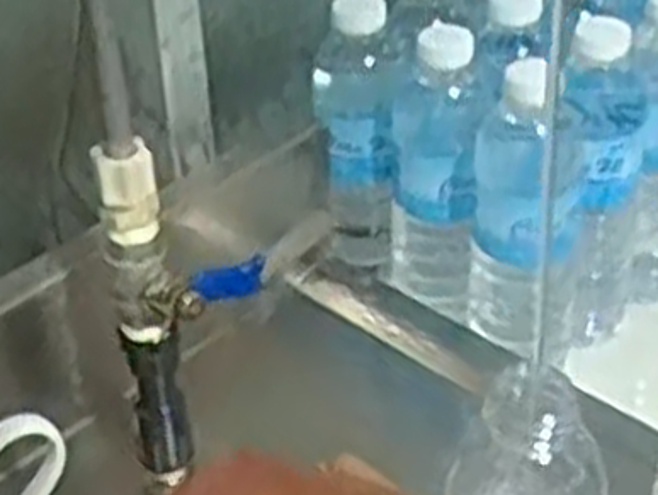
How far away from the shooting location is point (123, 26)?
29.18 inches

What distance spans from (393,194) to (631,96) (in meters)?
0.151

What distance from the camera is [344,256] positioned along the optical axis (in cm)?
85.3

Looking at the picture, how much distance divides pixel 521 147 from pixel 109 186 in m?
0.246

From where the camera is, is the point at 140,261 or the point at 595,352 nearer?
the point at 140,261

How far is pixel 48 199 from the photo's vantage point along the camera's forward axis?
790 mm

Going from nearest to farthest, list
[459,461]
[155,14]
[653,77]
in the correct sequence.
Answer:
[459,461] < [155,14] < [653,77]

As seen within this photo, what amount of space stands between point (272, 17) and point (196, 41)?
0.262ft

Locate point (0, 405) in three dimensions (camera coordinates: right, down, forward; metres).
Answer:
(-0.187, 0.090, 0.768)

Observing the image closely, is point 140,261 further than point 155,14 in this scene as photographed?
No

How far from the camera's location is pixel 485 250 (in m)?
0.762

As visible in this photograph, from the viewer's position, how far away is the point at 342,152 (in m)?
0.808

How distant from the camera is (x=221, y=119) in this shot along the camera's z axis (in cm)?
79.7

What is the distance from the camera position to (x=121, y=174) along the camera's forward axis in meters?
0.592

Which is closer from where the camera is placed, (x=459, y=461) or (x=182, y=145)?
(x=459, y=461)

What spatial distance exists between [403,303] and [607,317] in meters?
0.136

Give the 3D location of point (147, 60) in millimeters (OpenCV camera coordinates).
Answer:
(-100, -103, 749)

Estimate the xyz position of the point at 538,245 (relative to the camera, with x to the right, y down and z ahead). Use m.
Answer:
(0.116, -0.001, 0.748)

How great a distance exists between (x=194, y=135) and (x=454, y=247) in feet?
0.533

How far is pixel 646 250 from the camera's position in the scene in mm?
845

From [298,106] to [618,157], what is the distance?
204mm

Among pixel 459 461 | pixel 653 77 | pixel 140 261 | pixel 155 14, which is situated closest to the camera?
pixel 459 461

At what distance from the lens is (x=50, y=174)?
2.577ft
